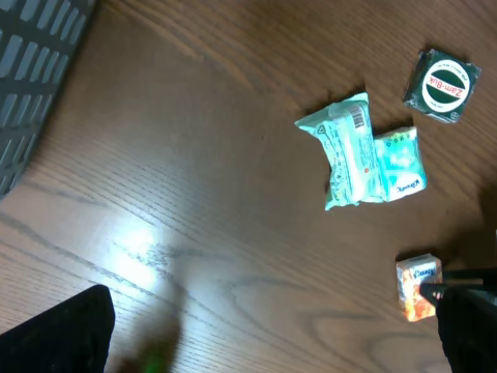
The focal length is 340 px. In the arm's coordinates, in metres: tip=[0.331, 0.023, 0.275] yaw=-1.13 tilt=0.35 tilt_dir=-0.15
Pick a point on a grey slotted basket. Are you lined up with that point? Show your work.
Grey slotted basket: at (8, 39)
Where the gripper would land: (220, 174)
Offset right in the picture ≈ -0.131 m
Offset up in the picture ≈ 0.102 m
Picture right, in the arm's axes = (cos(yaw), sin(yaw)) = (cos(-1.13), sin(-1.13)) = (0.427, -0.904)
Picture up, in the arm's axes = (-sin(yaw), cos(yaw)) = (0.904, 0.427)
Move = offset right × picture right + offset up × picture up = -0.131 × (0.427, -0.904) + 0.102 × (0.904, 0.427) = (0.036, 0.162) m
Goal = tip + move = (0.331, 0.023) + (0.036, 0.162) = (0.367, 0.185) m
Length of the move = √(0.036² + 0.162²) = 0.166 m
Lined up (within 0.02 m)? 0.166 ≥ 0.02, so no
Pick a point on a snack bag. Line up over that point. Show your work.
Snack bag: at (338, 124)
Where the gripper would land: (220, 174)
Offset right in the picture ≈ 0.118 m
Offset up in the picture ≈ 0.055 m
Picture right, in the arm's axes = (cos(yaw), sin(yaw)) = (cos(-1.13), sin(-1.13)) = (0.427, -0.904)
Picture up, in the arm's axes = (-sin(yaw), cos(yaw)) = (0.904, 0.427)
Move = offset right × picture right + offset up × picture up = 0.118 × (0.427, -0.904) + 0.055 × (0.904, 0.427) = (0.100, -0.083) m
Goal = tip + move = (0.331, 0.023) + (0.100, -0.083) = (0.431, -0.060) m
Length of the move = √(0.100² + (-0.083)²) = 0.130 m
Lined up to begin with (within 0.02 m)? 0.130 ≥ 0.02, so no
